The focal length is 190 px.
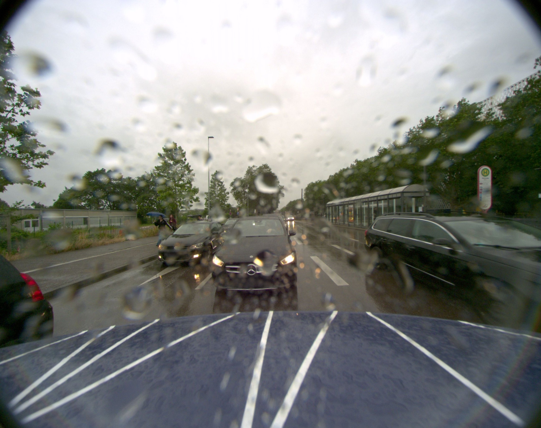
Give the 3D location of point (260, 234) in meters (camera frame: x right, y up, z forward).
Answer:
(-0.39, -0.66, 6.66)

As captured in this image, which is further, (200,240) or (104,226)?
(104,226)

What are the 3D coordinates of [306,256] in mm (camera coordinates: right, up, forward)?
(1385, -1602, 7586)

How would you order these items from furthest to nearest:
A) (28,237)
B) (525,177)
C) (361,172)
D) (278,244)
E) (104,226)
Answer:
(361,172)
(104,226)
(525,177)
(28,237)
(278,244)

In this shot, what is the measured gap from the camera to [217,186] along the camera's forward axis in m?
31.0

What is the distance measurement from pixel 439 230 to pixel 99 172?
75717 millimetres

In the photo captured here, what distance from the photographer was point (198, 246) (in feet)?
20.3

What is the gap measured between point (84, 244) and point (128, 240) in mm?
2917

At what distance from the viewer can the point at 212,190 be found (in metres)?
30.7

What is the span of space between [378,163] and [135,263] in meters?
45.7

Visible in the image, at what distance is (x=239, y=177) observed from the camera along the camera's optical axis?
2353 inches

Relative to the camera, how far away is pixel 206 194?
30698 mm

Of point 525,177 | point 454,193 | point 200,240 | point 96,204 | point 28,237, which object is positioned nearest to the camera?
point 200,240

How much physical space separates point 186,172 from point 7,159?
12915 millimetres

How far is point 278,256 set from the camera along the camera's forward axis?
145 inches

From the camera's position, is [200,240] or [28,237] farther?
[28,237]

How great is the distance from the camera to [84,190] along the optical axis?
53568 millimetres

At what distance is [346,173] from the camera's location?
5841 cm

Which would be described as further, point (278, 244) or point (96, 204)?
point (96, 204)

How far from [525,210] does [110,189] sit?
96107 mm

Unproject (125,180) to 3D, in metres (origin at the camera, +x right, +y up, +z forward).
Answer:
(-46.89, 11.48, 61.21)

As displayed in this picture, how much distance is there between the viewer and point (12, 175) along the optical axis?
706 cm

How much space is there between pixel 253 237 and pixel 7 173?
32.0 ft
